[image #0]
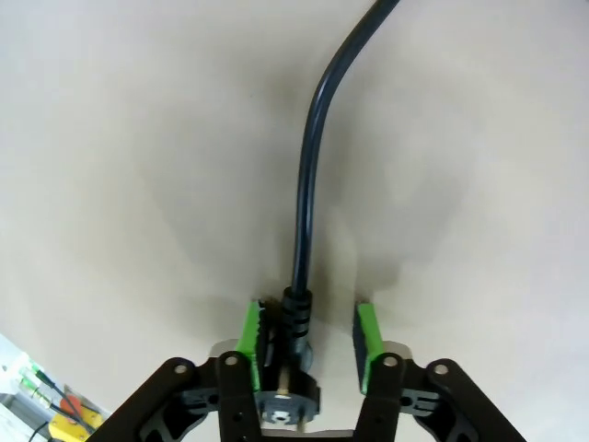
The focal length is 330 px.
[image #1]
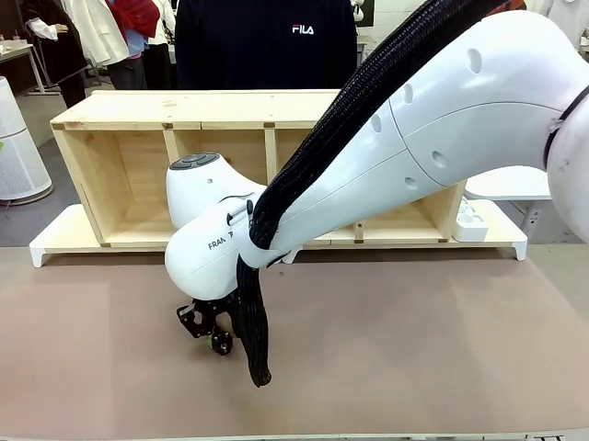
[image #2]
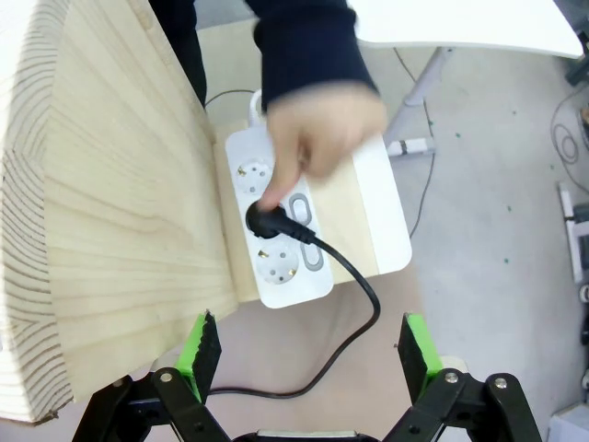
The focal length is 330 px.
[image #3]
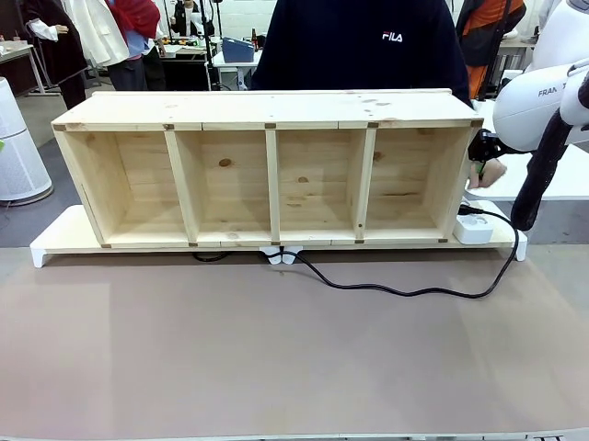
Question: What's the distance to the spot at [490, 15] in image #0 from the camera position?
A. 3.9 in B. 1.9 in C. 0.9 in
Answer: A

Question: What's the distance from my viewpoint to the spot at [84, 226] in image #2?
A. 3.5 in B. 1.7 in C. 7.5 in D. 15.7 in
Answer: A

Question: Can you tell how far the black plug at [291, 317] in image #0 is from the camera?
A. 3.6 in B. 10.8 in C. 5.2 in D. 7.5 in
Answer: C

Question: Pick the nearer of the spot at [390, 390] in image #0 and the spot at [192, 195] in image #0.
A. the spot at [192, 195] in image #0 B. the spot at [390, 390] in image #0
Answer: B

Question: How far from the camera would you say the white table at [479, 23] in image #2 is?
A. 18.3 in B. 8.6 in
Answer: A

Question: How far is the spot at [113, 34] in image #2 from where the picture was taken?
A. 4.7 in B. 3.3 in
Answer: A

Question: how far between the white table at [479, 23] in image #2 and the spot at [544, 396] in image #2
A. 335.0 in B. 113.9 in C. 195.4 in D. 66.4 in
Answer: D

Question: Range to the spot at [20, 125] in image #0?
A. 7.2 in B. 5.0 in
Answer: B

